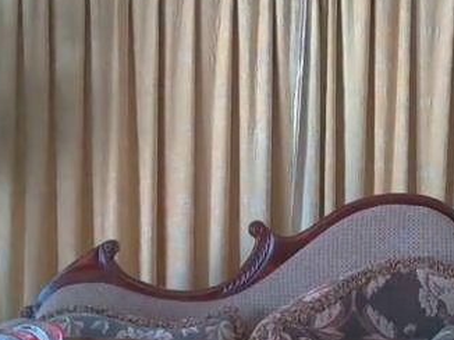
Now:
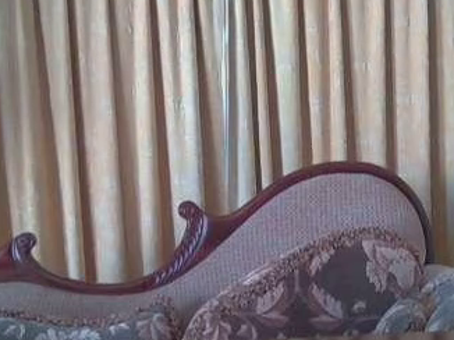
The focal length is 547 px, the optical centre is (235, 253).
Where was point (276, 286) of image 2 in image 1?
[334, 304]
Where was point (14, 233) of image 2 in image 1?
[97, 238]
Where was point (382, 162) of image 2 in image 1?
[441, 195]
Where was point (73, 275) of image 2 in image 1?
[145, 280]
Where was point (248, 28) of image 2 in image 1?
[321, 64]
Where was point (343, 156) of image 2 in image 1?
[403, 188]
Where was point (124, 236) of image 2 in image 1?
[194, 248]
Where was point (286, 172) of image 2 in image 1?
[348, 199]
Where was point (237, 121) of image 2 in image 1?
[305, 149]
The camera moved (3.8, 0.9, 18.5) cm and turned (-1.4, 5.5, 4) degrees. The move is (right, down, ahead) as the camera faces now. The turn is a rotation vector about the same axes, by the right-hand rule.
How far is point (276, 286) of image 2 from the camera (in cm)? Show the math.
Match in image 1: (334, 304)
Lens distortion: small
Without the rotation = (334, 304) rotated by (1.4, -5.5, -4) degrees = (283, 285)
Disparity in x = 283 - 276 = 7 px, too small to triangulate
Estimated depth ≈ 158.3 cm
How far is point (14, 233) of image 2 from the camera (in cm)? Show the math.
Match in image 1: (97, 238)
Lens distortion: small
Without the rotation = (97, 238) rotated by (1.4, -5.5, -4) degrees = (38, 236)
Disparity in x = 38 - 14 = 24 px
Pixels from centre = 38 - 235 = -197 px
Depth = (focal length · move right - pixels from centre · move ahead) / disparity = (547 · 3.8 - (-197) · 18.5) / 24 = (2078.6 - (-3644.5)) / 24 = 5723.1 / 24 = 238.5 cm
